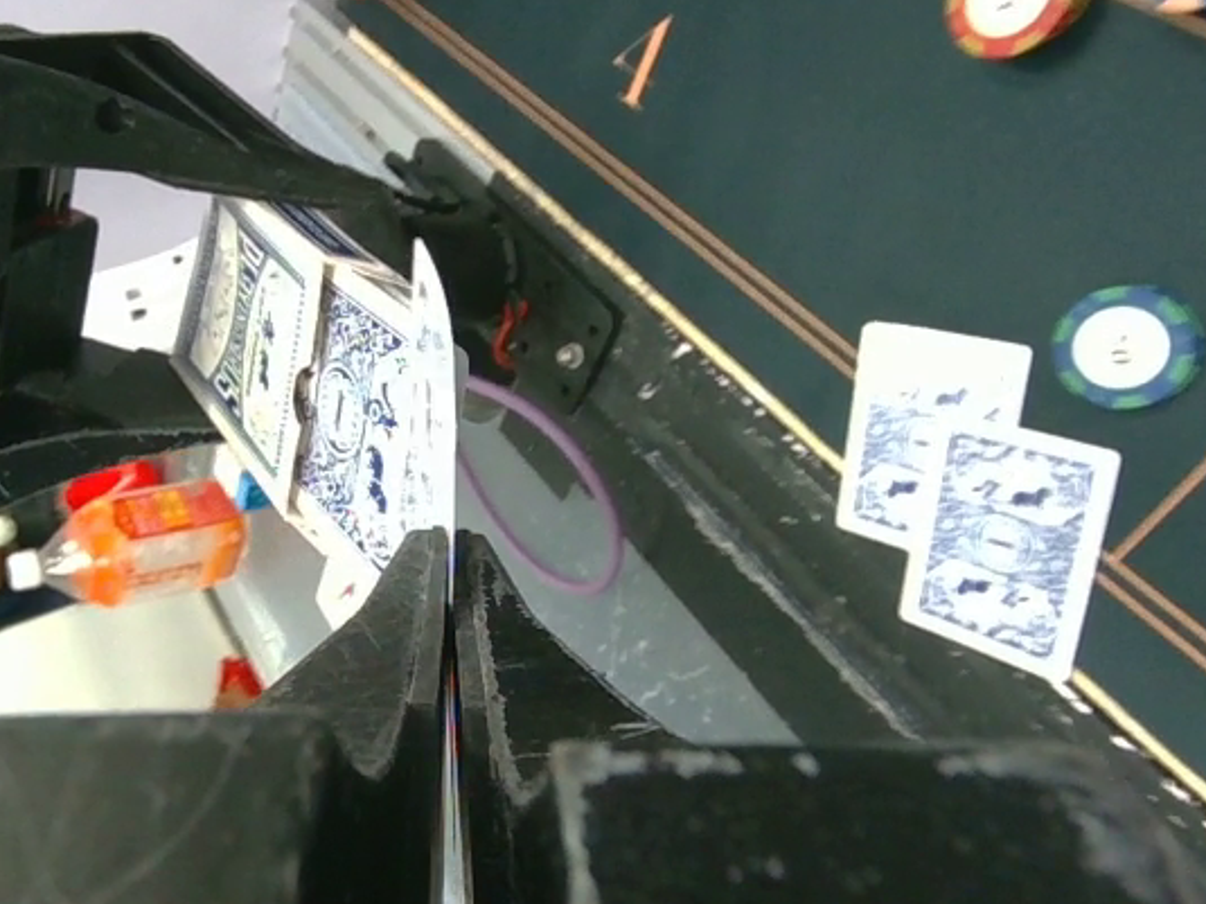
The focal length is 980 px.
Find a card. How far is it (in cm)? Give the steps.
Position in the image: (1008, 530)
Edges: (979, 652), (1032, 430)
Apparent size = √((1032 - 979)² + (652 - 430)²) = 228 px
True size ≈ 8.8 cm
Distance from the camera = focal length × true size / apparent size = 980 × 8.8 / 228 = 37.8 cm
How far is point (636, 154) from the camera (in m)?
0.479
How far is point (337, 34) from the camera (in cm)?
68.5
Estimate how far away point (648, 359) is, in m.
0.492
